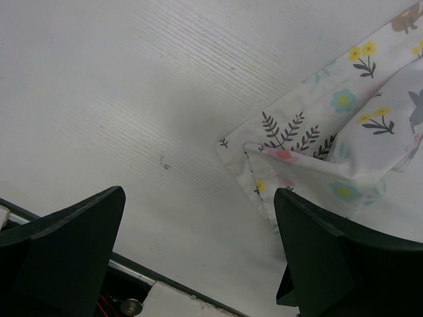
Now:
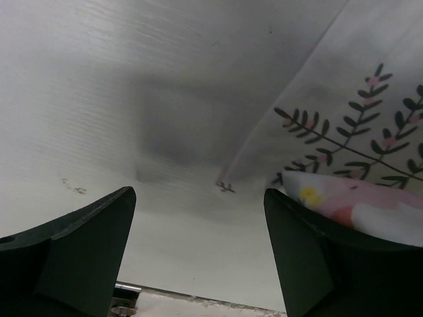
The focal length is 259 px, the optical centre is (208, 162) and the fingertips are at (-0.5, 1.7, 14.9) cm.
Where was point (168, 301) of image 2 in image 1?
[173, 297]
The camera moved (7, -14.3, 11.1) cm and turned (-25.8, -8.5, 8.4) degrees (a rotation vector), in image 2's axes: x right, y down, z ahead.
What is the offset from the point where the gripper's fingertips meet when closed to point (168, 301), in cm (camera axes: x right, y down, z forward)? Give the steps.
In image 1: (173, 297)
Lens distortion: small
Corrected for the turn = (173, 297) rotated by (25.8, 8.5, -8.4) degrees = (224, 170)
Disparity in y = 170 - 301 = -131 px
Pixels from centre = 170 - 162 = 8 px
Depth = (focal length * move down - pixels from centre * move ahead) / disparity = (259 * (-14.3) - 8 * 11.1) / (-131) = (-3703.7 - 88.8) / (-131) = -3792.5 / (-131) = 29.0 cm
Right of the camera: about -4.4 cm
Down from the camera: about 15.8 cm
From the fingertips = (right, down, depth) - fingertips = (-4.4, 15.8, 29.0) - (-0.5, 1.7, 14.9) = (-3.9, 14.1, 14.1) cm
Between the fingers? no
